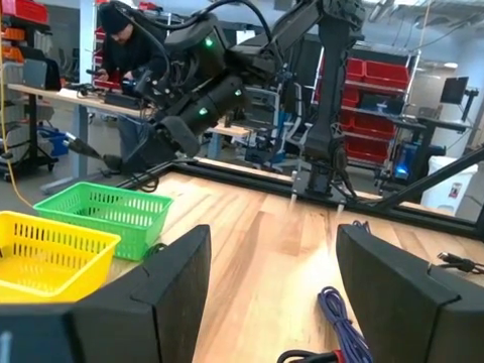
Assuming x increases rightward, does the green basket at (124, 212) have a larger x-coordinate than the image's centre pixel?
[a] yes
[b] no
b

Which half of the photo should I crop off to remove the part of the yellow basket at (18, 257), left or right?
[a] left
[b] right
a

